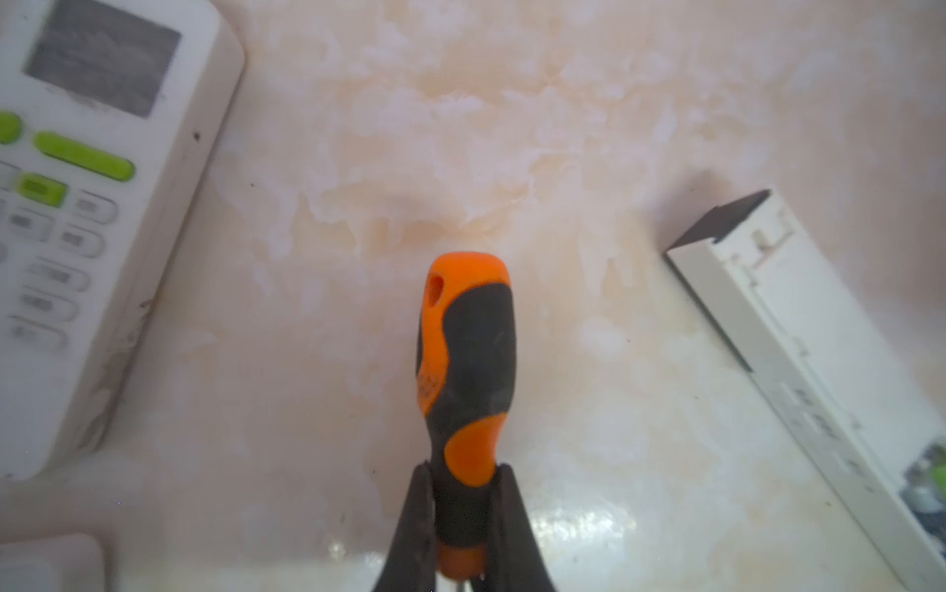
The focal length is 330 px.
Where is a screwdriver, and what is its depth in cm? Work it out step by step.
Location: (464, 371)
Edges: (423, 413), (505, 419)
Span in the image = sqrt((505 - 423)**2 + (419 - 413)**2) = 82 px
Physical span ~ 1.9 cm
Depth = focal length * physical span / span in the image = 330 * 1.9 / 82 = 7.6 cm
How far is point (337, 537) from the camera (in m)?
0.108
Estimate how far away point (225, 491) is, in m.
0.106
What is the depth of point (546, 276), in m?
0.119
